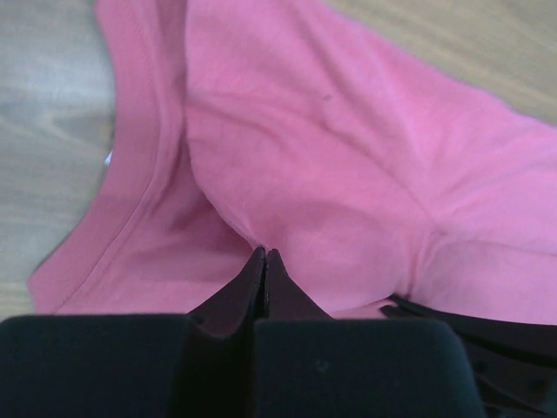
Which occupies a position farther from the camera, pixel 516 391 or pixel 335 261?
pixel 335 261

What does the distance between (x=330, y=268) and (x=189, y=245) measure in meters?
0.097

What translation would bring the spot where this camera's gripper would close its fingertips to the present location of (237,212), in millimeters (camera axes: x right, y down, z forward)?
(-21, -19, 68)

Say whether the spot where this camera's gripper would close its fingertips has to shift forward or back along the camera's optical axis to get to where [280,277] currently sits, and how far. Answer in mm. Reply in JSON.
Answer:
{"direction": "back", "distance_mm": 42}

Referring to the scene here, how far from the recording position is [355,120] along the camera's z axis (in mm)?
234

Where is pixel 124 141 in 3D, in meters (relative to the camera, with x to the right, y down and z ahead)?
(-0.086, -0.039, 0.187)

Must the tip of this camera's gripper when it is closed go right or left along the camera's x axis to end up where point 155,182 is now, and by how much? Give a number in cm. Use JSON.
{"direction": "left", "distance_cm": 6.6}

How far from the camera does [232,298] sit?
91 millimetres

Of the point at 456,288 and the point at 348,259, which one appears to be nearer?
the point at 348,259

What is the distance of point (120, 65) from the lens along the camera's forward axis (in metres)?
0.178

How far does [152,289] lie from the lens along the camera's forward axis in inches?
8.20

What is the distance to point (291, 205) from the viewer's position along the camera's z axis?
0.230 meters

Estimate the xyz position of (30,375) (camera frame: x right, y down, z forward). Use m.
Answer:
(-0.023, 0.015, 0.031)

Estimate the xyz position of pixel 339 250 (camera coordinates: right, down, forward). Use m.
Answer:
(0.042, 0.026, 0.242)

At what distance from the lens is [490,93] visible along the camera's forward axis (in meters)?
0.279

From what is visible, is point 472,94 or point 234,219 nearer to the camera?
point 234,219

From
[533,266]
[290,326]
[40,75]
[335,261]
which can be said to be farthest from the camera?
[533,266]

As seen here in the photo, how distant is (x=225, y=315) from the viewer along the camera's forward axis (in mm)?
77

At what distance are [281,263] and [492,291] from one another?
0.307 m

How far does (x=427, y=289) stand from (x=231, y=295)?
256mm

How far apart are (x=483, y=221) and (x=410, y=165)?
108 mm

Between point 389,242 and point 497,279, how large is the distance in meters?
0.157

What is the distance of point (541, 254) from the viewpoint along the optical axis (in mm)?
358

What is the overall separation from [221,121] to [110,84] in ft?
0.201

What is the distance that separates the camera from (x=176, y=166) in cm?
20.1

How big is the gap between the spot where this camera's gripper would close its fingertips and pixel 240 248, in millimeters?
76

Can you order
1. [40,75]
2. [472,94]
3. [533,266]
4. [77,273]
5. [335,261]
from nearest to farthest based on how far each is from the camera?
[40,75] → [77,273] → [335,261] → [472,94] → [533,266]
